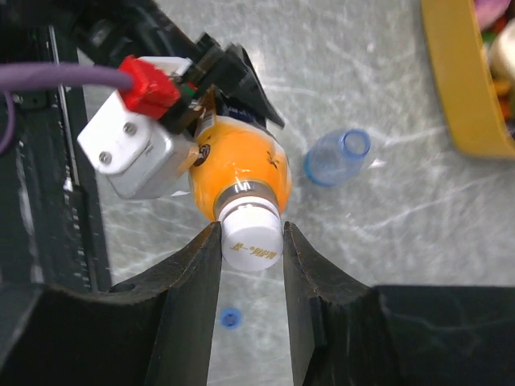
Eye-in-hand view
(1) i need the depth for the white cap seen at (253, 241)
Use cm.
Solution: 14.3cm
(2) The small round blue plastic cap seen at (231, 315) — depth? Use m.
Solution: 0.472m
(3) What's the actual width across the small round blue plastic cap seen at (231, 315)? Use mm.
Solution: 30mm
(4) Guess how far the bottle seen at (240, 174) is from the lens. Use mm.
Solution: 162mm
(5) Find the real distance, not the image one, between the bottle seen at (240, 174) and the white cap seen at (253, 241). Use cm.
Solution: 3.7cm
